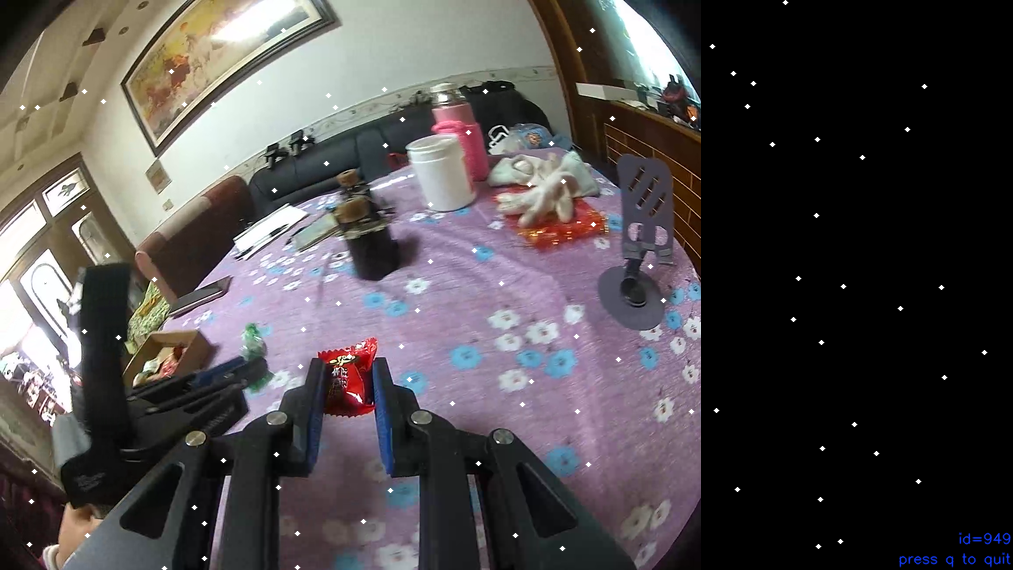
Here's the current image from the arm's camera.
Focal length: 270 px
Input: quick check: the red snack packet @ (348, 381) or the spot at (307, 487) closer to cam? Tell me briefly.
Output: Closer: the red snack packet @ (348, 381)
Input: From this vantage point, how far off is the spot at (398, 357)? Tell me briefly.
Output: Somewhere near 22.7 cm.
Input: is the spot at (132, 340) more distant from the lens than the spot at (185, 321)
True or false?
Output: True.
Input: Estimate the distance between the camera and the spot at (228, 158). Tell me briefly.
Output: 173.0 cm.
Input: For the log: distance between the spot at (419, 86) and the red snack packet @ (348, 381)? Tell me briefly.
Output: 167.0 cm or so.
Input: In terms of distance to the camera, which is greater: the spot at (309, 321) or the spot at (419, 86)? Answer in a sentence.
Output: The spot at (419, 86) lies farther out.
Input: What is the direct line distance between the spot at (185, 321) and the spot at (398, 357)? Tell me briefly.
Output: About 45.8 cm, straight-line.
